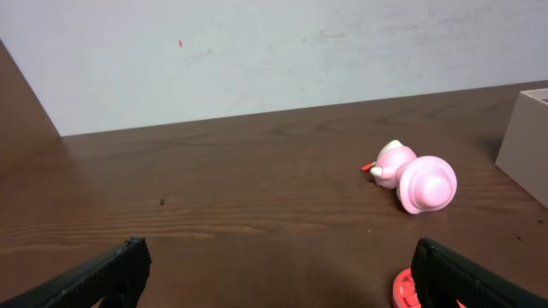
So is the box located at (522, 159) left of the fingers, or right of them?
Relative to my fingers, the box located at (522, 159) is on my right.
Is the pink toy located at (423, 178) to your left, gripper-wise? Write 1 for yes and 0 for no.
0
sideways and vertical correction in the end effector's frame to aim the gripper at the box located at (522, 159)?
In the gripper's frame, pointing the fingers straight at the box located at (522, 159) calls for a shift of 28.9 centimeters to the right and 7.4 centimeters down.
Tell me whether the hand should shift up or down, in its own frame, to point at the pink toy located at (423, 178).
In the gripper's own frame, pointing straight at the pink toy located at (423, 178) requires the gripper to move down.
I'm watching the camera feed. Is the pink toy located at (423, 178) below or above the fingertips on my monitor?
The pink toy located at (423, 178) appears above the fingertips in the 2D image.
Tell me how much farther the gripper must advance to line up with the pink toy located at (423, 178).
In the pointing direction, the distance still to close between the jaws and the pink toy located at (423, 178) is 18.2 centimeters.
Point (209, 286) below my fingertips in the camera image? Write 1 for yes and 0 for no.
1.
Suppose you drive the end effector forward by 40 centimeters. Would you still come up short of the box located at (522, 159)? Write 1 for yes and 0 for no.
0
